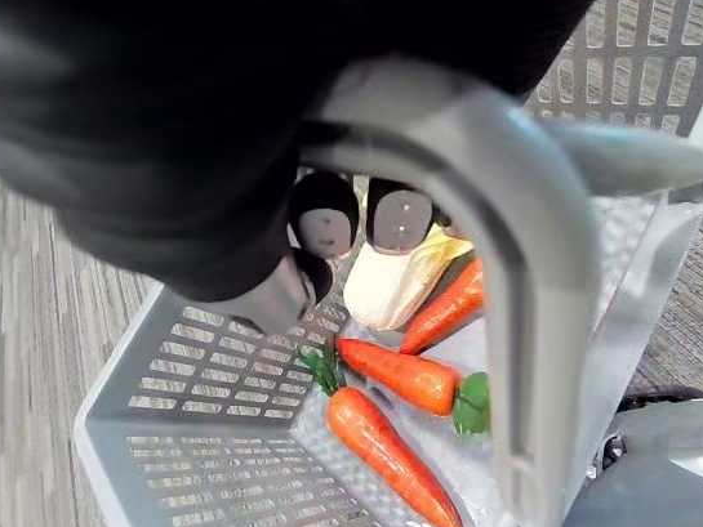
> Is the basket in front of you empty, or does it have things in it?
It has things in it
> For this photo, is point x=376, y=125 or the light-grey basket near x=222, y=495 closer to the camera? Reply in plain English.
It's point x=376, y=125.
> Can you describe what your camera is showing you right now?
I see a grey plastic basket with slotted sides, holding shiny orange carrots with some green tops and a pale, yellowish leafy vegetable. Dark gripper fingers with grey tips reach in from above, and a curved grey piece crosses the view. The floor around the basket has a streaky grey-brown pattern.
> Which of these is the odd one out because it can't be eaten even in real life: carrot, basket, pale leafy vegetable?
Basket
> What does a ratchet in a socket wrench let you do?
It lets you keep turning a fastener in one direction by swinging the handle back and forth without taking the socket off.
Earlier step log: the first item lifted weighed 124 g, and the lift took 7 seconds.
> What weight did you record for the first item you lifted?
I recorded a weight of 124 g for the first item.
